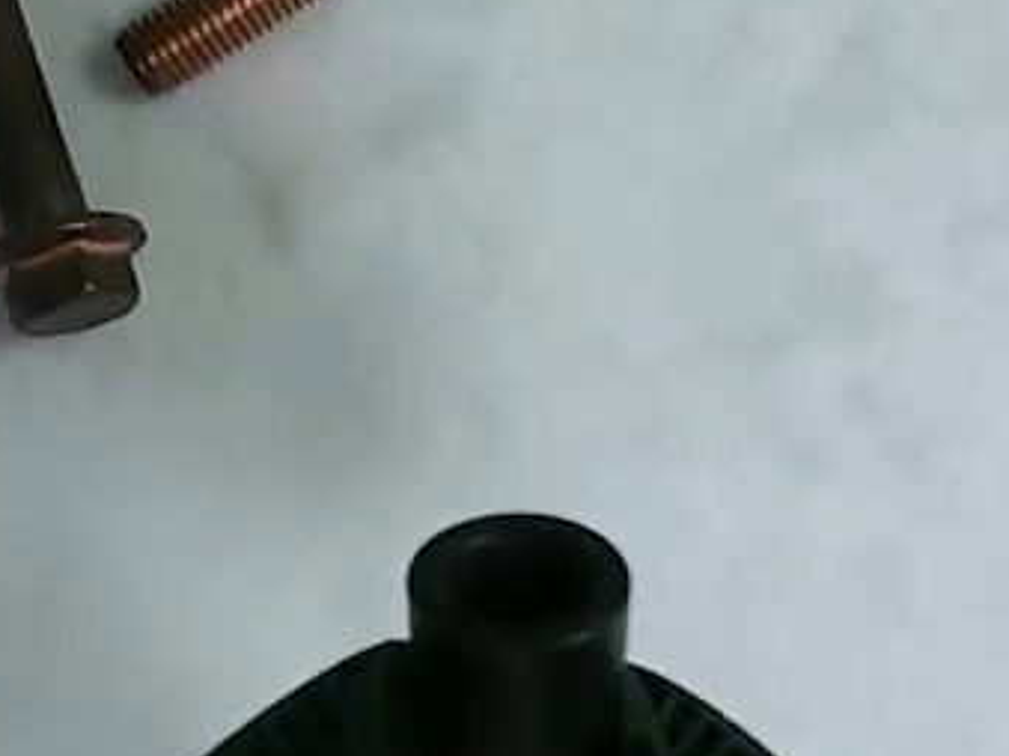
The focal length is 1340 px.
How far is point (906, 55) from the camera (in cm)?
19.0
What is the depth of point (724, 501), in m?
0.186
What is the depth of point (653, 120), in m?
0.184
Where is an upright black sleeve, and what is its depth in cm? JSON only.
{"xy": [519, 644], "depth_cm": 11.3}
